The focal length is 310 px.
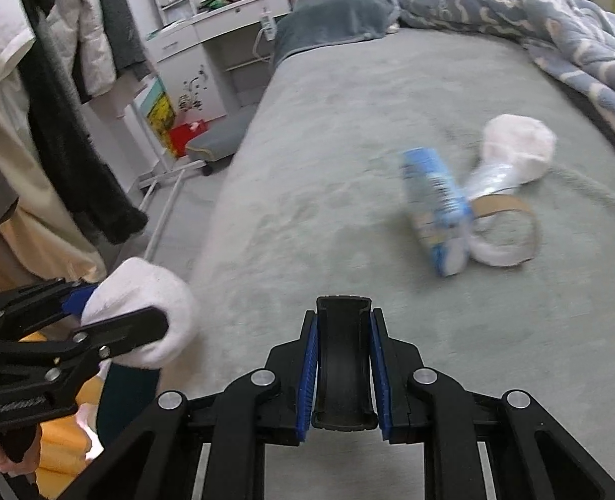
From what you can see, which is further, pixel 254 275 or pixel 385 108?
pixel 385 108

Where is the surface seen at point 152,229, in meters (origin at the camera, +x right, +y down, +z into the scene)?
(-0.613, -0.074, 1.109)

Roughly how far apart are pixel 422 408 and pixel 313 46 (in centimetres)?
92.5

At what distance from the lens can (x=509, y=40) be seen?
0.550 m

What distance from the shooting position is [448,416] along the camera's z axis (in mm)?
60

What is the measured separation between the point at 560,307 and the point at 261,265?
21.2 centimetres

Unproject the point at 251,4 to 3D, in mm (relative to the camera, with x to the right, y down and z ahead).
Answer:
(-309, -1154, 1114)

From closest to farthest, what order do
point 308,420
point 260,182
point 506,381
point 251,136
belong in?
point 308,420 < point 506,381 < point 260,182 < point 251,136

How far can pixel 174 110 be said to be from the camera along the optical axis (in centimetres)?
149.0

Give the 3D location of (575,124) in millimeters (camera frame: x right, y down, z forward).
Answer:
(332, -156, 254)

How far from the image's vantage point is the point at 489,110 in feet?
1.013

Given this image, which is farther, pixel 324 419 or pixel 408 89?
pixel 408 89

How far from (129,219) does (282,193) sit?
1.558ft

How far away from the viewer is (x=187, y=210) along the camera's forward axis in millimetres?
1145

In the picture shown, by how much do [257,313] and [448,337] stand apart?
0.400ft

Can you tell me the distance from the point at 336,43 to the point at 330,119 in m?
0.537

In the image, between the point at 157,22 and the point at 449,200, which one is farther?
the point at 157,22

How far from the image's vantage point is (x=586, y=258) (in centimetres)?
15.1

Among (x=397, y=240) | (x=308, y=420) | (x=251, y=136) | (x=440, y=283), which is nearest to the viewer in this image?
(x=308, y=420)

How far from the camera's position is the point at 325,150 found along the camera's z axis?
32.3cm

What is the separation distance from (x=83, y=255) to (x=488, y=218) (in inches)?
27.97

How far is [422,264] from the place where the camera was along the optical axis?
0.630 ft

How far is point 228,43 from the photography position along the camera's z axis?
56.01 inches
